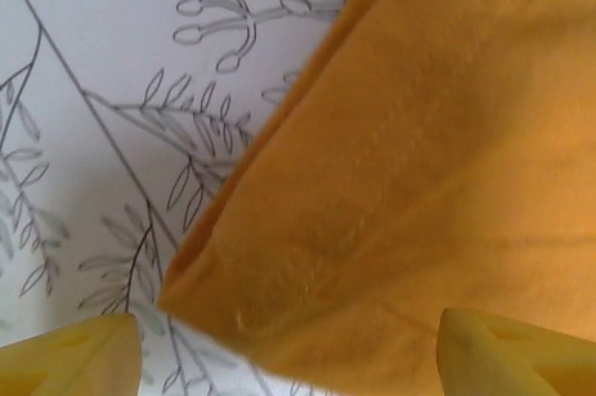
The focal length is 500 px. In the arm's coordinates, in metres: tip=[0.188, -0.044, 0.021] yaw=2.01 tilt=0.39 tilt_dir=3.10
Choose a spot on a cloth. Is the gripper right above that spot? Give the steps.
Cloth: at (474, 149)
Where the gripper would land: (289, 333)
Gap right in the picture ≈ 0.042 m
Gap up in the picture ≈ 0.032 m
Picture right, in the arm's axes = (cos(yaw), sin(yaw)) = (cos(2.01), sin(2.01)) = (-0.425, 0.905)
Picture up, in the arm's axes = (-sin(yaw), cos(yaw)) = (-0.905, -0.425)
Move = gap right · picture right + gap up · picture up = 0.042 · (-0.425, 0.905) + 0.032 · (-0.905, -0.425) = (-0.047, 0.024) m
Target = tip + move = (0.188, -0.044) + (-0.047, 0.024) = (0.141, -0.020) m
Distance to move = √((-0.047)² + 0.024²) = 0.053 m
Lined up (within 0.02 m)? 0.053 ≥ 0.02, so no
